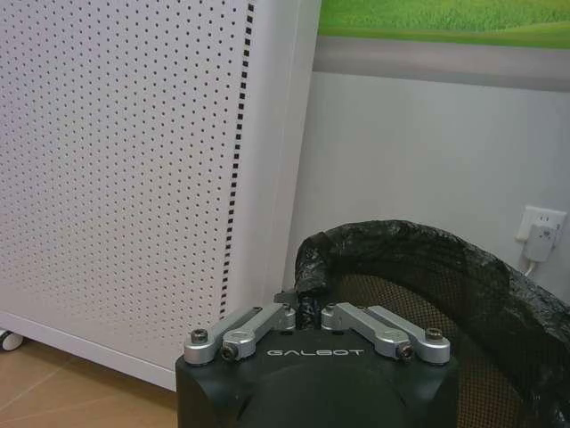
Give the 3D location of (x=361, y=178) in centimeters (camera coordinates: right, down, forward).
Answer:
(19.8, -10.3, 91.7)

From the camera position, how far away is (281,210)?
68.8 centimetres

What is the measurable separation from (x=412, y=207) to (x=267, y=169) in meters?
0.494

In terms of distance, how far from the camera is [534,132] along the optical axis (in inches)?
30.64

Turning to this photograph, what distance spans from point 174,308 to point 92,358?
0.772 feet

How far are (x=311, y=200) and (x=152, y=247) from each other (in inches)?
19.87

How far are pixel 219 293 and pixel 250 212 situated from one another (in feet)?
0.453

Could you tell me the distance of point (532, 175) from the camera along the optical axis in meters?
0.797

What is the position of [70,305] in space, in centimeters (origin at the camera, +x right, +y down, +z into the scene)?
(-40.4, 16.4, 65.5)

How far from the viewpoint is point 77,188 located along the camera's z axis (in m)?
0.589

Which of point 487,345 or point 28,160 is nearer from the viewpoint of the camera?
point 487,345

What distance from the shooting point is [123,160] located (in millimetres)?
549

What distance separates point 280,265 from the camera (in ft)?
2.505

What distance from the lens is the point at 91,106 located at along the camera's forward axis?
0.546 metres

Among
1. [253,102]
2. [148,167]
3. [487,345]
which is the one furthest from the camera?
[148,167]

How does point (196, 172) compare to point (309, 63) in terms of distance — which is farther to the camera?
point (309, 63)

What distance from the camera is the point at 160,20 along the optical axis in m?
0.483
